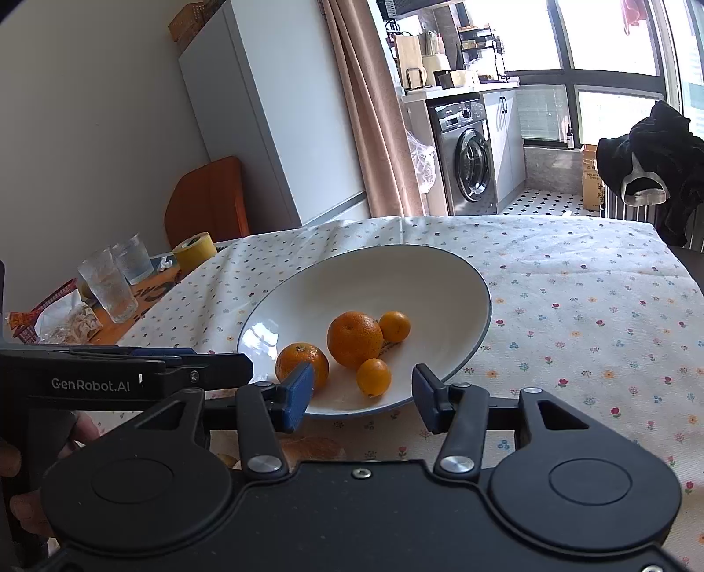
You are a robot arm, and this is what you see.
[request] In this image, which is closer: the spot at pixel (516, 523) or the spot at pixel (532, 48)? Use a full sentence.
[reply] Comparing the spot at pixel (516, 523) with the spot at pixel (532, 48), the nearer to the camera is the spot at pixel (516, 523).
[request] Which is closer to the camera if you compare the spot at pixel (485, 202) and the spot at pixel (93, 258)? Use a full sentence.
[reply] Checking the spot at pixel (485, 202) against the spot at pixel (93, 258), the one with less depth is the spot at pixel (93, 258).
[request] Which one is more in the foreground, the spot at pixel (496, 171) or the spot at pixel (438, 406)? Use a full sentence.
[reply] Of the spot at pixel (438, 406) and the spot at pixel (496, 171), the one nearer the lens is the spot at pixel (438, 406).
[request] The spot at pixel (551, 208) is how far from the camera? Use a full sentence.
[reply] The spot at pixel (551, 208) sits 2.02 m from the camera.
